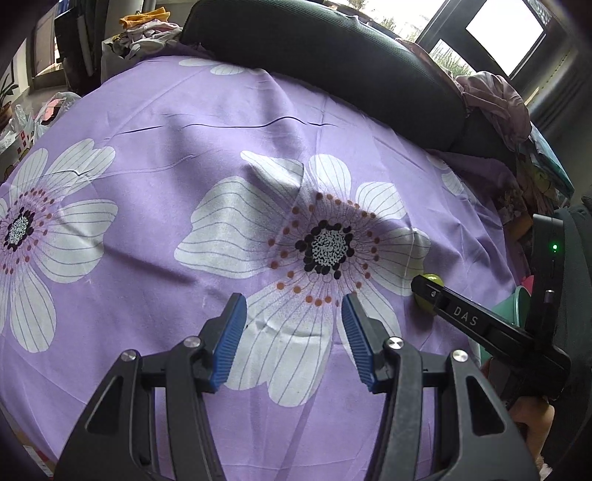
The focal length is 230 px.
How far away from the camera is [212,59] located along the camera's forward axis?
0.33 metres

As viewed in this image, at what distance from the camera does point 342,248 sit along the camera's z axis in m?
0.20

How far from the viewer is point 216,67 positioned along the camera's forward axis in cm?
31.2

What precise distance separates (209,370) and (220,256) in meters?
0.08

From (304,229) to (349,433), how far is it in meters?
0.17

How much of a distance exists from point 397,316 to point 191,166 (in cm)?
23.4

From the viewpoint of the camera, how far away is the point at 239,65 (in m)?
0.35

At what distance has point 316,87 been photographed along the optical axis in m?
0.40

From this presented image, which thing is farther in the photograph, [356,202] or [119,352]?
[356,202]

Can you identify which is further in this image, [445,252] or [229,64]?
[229,64]

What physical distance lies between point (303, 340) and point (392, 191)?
0.19m

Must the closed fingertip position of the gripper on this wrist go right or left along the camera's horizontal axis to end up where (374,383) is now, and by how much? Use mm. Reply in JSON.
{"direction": "right", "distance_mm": 27}

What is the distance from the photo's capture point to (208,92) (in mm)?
259

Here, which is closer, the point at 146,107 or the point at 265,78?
the point at 146,107

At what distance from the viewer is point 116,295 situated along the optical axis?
112 mm

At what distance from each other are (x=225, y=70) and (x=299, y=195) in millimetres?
336

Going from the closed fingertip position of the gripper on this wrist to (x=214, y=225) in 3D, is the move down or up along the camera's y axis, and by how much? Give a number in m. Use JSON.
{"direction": "up", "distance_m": 0.046}

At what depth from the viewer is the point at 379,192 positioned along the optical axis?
0.23 m

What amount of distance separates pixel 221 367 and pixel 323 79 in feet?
1.70

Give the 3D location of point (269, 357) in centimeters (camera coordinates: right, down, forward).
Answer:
(-1.9, 7.7, 13.8)

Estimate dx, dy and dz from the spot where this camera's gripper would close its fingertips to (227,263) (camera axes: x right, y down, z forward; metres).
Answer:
(-0.044, -0.021, 0.010)

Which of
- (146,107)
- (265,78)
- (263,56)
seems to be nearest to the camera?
(146,107)

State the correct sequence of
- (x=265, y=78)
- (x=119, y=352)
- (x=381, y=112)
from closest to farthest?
(x=119, y=352), (x=265, y=78), (x=381, y=112)

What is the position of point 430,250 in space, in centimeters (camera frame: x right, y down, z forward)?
(14.8, 0.9, 22.2)

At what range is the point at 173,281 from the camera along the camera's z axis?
119 mm

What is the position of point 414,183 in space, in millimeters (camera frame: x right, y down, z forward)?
(193, -97, 329)

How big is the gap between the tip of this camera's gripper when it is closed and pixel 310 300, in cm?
4.5
